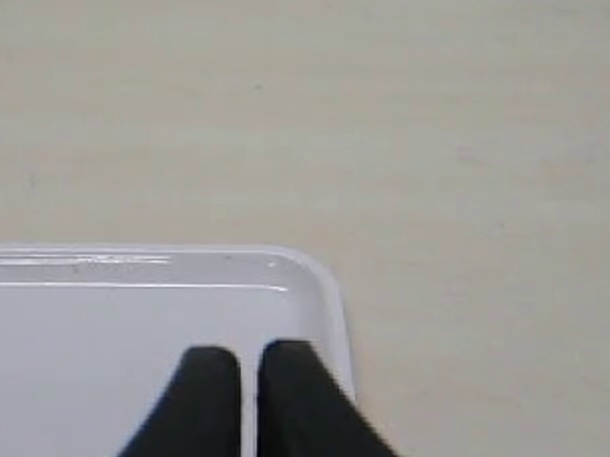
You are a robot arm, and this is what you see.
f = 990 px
Input: Report the depth value at pixel [484, 135].
A) 61.2 inches B) 103.8 inches C) 36.1 inches D) 21.3 inches
Output: D
Input: Find the distance between pixel [560, 395] and the camera.
A) 8.5 inches B) 15.5 inches C) 4.6 inches D) 2.5 inches
Output: B
Input: Please tell me the depth of pixel [546, 29] as seen from the camera.
A) 25.5 inches B) 13.0 inches
Output: A
Input: Let me check the distance from pixel [546, 29] to pixel [129, 431].
A) 25.8 inches B) 16.2 inches
Output: B
Input: How far away from the viewer does pixel [41, 263] sit?
A) 9.3 inches B) 16.8 inches C) 5.2 inches D) 2.9 inches
Output: B
Input: From this vantage point, how far off is pixel [129, 431]?
A) 14.4 inches B) 8.1 inches
Output: A
Input: If I'm looking through this camera, how far away is pixel [259, 49]?
A) 112.9 inches B) 52.0 inches C) 24.0 inches
Output: C
Input: distance camera pixel [450, 169]
A) 20.2 inches B) 4.4 inches C) 9.4 inches D) 43.5 inches
Output: A
